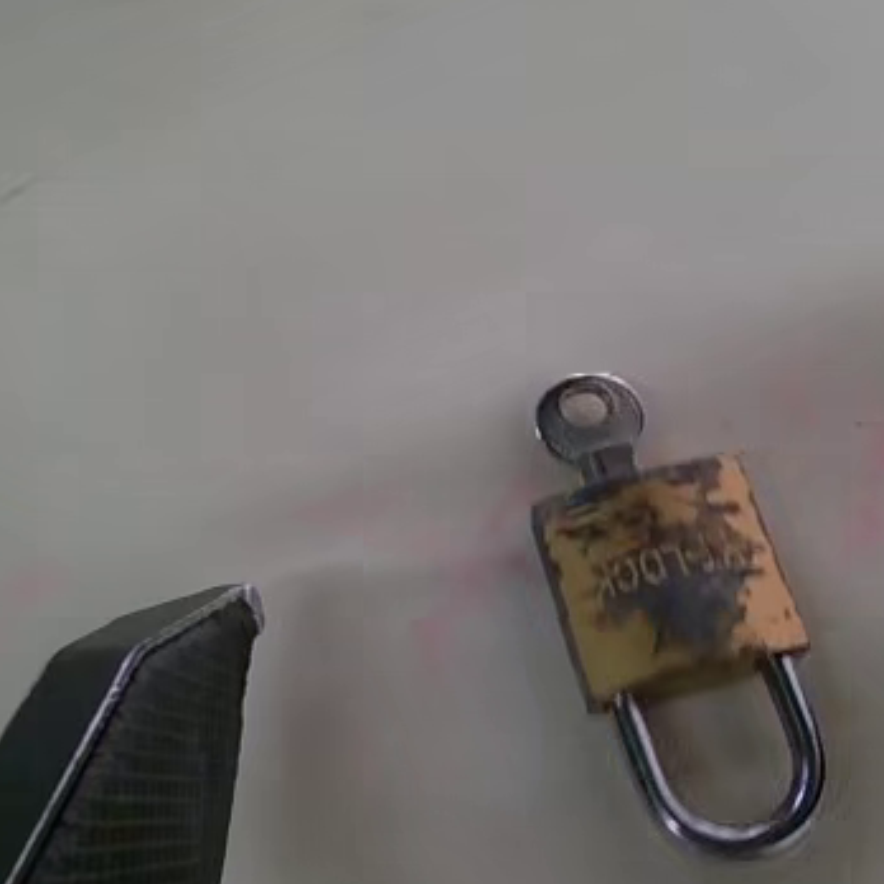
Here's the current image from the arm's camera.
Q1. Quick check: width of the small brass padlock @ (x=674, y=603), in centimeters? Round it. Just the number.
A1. 2

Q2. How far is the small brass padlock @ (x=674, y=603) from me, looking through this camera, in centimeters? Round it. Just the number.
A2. 10

